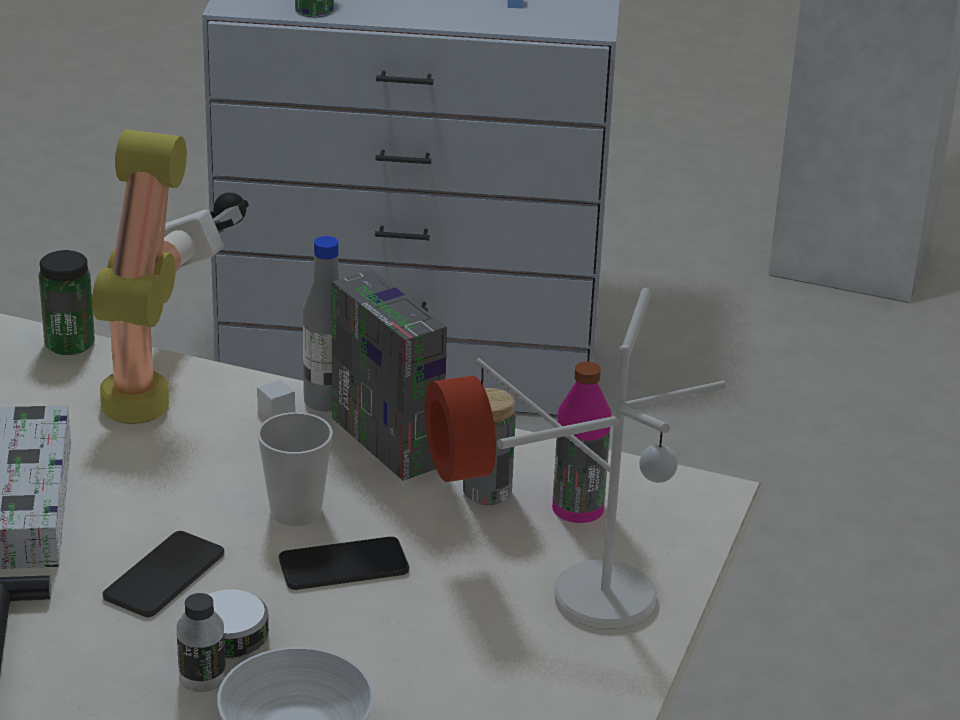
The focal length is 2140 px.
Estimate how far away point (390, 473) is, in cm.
263.4
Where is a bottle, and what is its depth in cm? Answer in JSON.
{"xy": [571, 463], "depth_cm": 251.7}
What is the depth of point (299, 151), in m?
4.14
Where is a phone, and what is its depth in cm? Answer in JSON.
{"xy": [163, 573], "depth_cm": 243.3}
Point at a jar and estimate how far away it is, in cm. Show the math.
Position in the image: (66, 302)
Edge pixels: (62, 250), (70, 354)
Apparent span = √((70 − 62)² + (354 − 250)²) = 104 px
Actual span ≈ 13.8 cm
Depth = focal length × actual span ÷ apparent span = 2140 × 13.8 ÷ 104 = 284.0 cm
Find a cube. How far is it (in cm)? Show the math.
Position in the image: (275, 399)
Edge pixels: (257, 403), (294, 394)
Apparent span = √((294 − 257)² + (403 − 394)²) = 38 px
Actual span ≈ 4.9 cm
Depth = focal length × actual span ÷ apparent span = 2140 × 4.9 ÷ 38 = 275.9 cm
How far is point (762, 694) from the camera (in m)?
3.69
